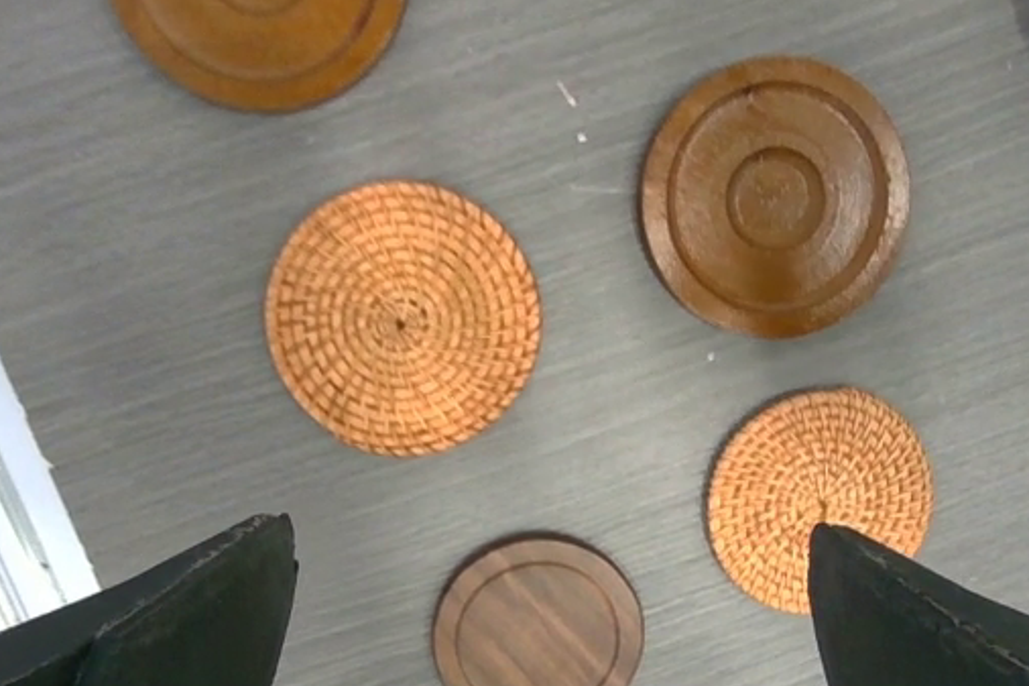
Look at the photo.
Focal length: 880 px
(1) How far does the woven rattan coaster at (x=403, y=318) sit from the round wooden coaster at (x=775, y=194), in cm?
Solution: About 15.6 centimetres.
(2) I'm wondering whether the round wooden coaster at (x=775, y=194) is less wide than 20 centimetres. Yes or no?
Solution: Yes.
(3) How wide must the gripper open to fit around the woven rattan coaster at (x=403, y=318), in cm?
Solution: About 10.7 centimetres.
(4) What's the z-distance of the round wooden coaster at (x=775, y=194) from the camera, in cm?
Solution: About 35.0 centimetres.
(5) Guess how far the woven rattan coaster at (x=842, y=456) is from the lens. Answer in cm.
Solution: About 37.3 centimetres.
